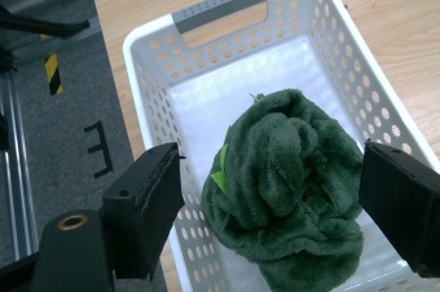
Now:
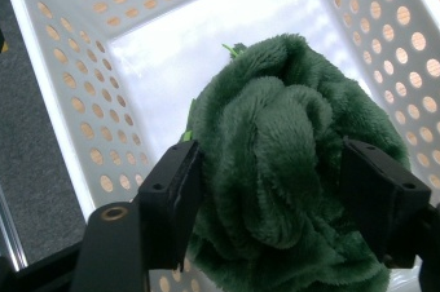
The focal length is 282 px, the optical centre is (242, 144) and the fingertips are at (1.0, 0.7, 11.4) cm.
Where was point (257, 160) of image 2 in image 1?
[268, 154]
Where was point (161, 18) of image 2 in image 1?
[206, 74]
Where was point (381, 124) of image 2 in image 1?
[350, 147]
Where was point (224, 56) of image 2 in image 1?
[250, 101]
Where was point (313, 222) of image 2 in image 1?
[303, 207]
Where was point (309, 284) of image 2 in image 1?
[299, 251]
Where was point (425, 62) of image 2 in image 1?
[380, 110]
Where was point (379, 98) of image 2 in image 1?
[359, 135]
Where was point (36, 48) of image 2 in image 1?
[137, 90]
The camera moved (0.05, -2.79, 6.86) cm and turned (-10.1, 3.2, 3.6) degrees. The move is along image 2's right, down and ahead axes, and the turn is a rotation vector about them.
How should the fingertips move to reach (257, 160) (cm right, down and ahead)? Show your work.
Same point in image 1: (268, 154)
Lens distortion: small
With the camera's turn undone = (268, 154) rotated by (10.1, -3.2, -3.6) degrees = (251, 103)
Parallax in y = 103 - 160 = -57 px
Pixels from centre = 103 - 144 = -41 px
Depth = (focal length * move down - pixels from centre * move ahead) / parallax = (282 * (-2.79) - (-41) * 6.86) / (-57) = (-786.78 - (-281.26)) / (-57) = -505.52 / (-57) = 8.9 cm
Right of the camera = (x - centre x) * depth / focal length = (257 - 242) * 8.9 / 282 = 0.5 cm
Down from the camera = (y - centre y) * depth / focal length = (160 - 144) * 8.9 / 282 = 0.5 cm
Offset = (right, down, depth) - fingertips = (0.5, 0.5, 8.9) - (1.0, 0.7, 11.4) = (-0.5, -0.2, -2.5) cm
If I closed now, would that point be between the fingertips? yes
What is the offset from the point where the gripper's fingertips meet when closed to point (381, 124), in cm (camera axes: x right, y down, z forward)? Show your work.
Same point in image 1: (350, 147)
Lens distortion: small
With the camera's turn undone = (350, 147) rotated by (10.1, -3.2, -3.6) degrees = (332, 91)
Parallax in x = 332 - 381 = -49 px
Pixels from centre = 332 - 242 = 90 px
Depth = (focal length * move right - pixels from centre * move ahead) / parallax = (282 * 0.05 - 90 * 6.86) / (-49) = (14.1 - 617.4) / (-49) = -603.3 / (-49) = 12.3 cm
Right of the camera = (x - centre x) * depth / focal length = (381 - 242) * 12.3 / 282 = 6.1 cm
Down from the camera = (y - centre y) * depth / focal length = (124 - 144) * 12.3 / 282 = -0.9 cm
Offset = (right, down, depth) - fingertips = (6.1, -0.9, 12.3) - (1.0, 0.7, 11.4) = (5.1, -1.6, 0.9) cm
If I closed now, would that point be between the fingertips? no
